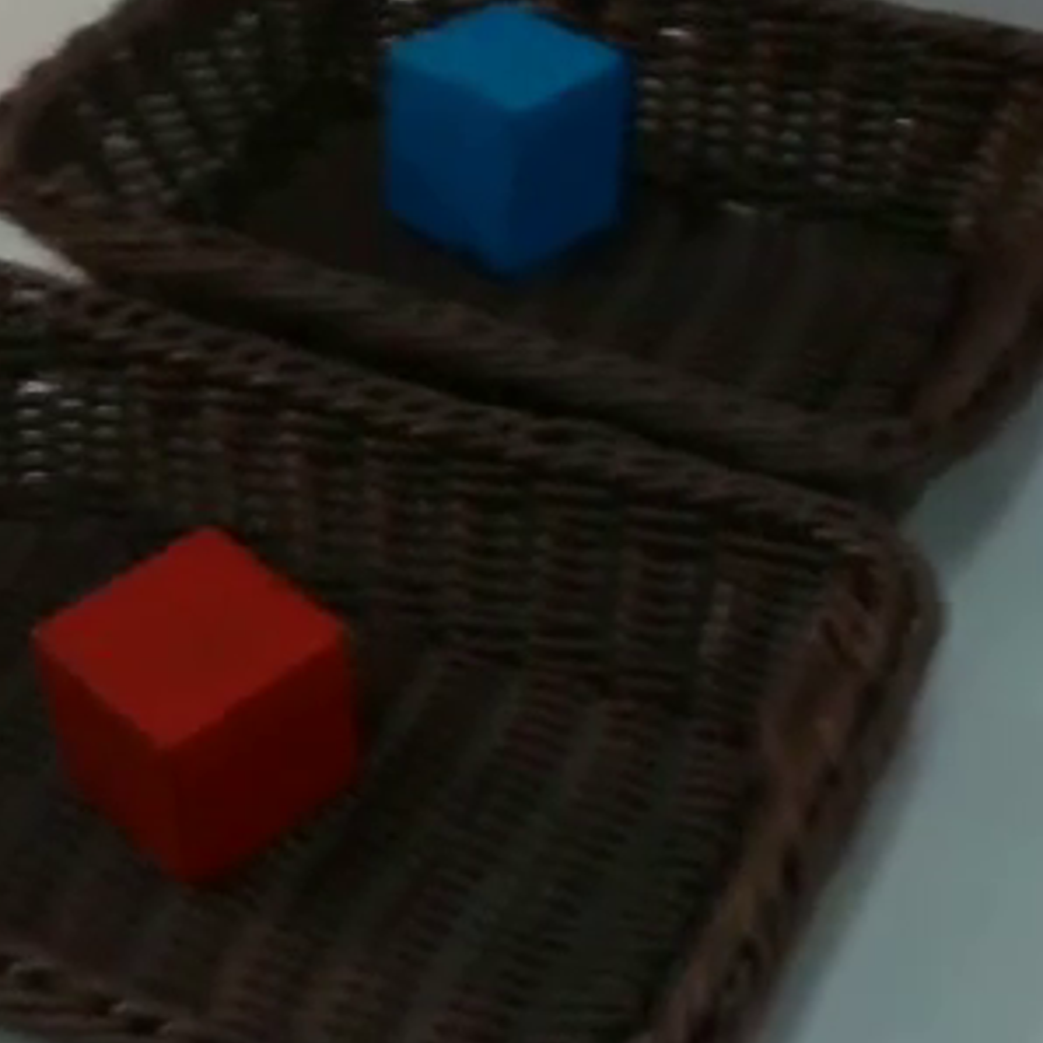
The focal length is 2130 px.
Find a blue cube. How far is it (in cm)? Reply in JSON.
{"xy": [502, 103], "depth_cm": 57.7}
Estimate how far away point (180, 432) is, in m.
0.533
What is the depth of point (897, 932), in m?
0.480
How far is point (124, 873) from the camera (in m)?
0.477
